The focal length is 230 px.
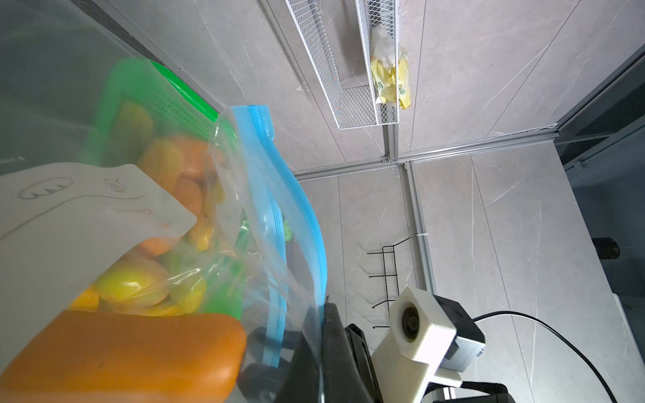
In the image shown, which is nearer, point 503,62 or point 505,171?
point 503,62

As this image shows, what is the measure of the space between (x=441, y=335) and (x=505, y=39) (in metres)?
0.572

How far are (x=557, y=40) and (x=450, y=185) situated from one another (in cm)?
45.9

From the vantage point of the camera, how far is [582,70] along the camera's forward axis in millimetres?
540

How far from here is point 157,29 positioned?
15.91 inches

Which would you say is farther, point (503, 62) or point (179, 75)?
point (503, 62)

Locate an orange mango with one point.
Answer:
(122, 356)

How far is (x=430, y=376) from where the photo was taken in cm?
14.5

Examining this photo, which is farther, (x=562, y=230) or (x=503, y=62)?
(x=562, y=230)

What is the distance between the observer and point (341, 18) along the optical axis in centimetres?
40.4

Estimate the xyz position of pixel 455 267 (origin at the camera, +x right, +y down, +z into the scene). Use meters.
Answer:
(0.450, 0.235, 0.760)

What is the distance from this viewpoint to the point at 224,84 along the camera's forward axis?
0.528 meters

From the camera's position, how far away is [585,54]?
49.6 cm

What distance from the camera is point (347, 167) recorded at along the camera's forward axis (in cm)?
96.1

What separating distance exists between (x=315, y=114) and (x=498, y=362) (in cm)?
86.7

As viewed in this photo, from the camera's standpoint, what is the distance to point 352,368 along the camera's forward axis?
6.3 centimetres

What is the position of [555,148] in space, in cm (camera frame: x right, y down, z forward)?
(79.3, -14.1, 76.5)

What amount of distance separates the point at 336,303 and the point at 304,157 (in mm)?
536
